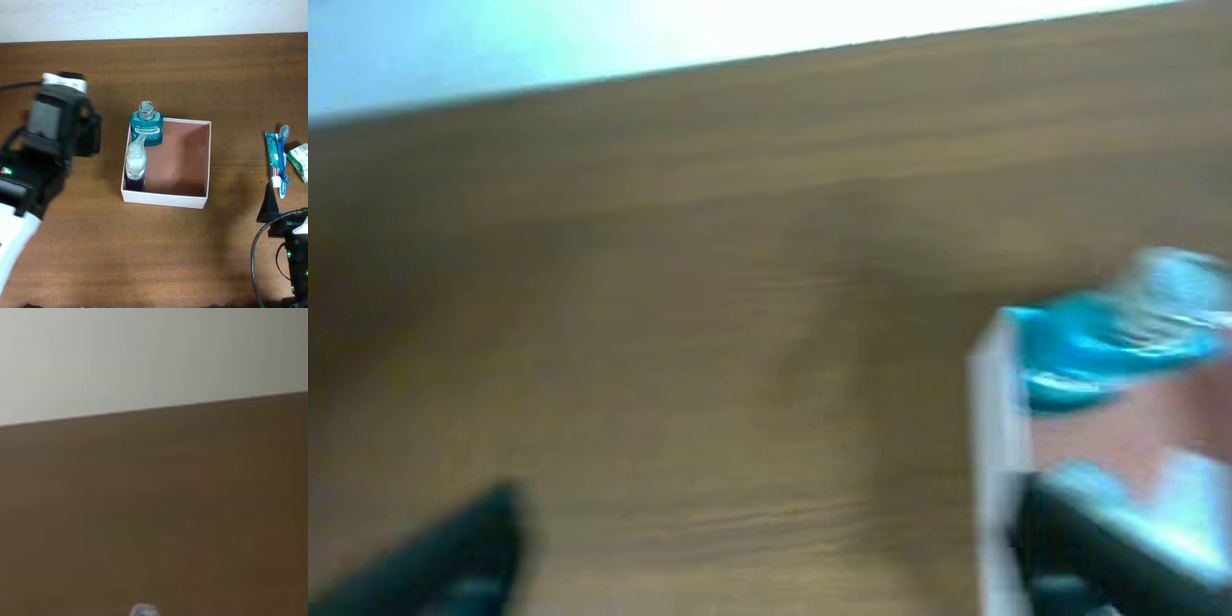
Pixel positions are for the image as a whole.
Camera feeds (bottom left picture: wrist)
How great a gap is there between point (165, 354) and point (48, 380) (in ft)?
0.357

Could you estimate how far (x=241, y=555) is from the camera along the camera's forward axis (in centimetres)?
43.4

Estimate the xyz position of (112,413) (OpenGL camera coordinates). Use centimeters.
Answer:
(-4.2, 4.5, -64.0)

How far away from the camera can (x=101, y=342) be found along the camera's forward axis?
23.84 inches

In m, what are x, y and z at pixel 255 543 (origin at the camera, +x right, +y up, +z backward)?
(0.062, -0.052, -0.449)

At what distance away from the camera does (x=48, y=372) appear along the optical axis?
1.985 feet

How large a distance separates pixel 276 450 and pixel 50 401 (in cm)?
20.2

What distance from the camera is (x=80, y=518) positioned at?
1.550 feet

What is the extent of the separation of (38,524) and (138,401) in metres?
0.213

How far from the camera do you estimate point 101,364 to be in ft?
2.016

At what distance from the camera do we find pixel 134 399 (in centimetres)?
63.9

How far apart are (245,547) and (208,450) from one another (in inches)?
5.51

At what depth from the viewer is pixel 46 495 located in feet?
1.649

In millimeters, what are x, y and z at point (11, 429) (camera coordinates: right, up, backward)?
(-133, 30, -611)

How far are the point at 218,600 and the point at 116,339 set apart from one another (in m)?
0.293

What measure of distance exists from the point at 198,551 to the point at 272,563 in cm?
4.4

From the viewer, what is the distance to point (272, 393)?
2.209 ft

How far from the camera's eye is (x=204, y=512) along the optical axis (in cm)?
48.3
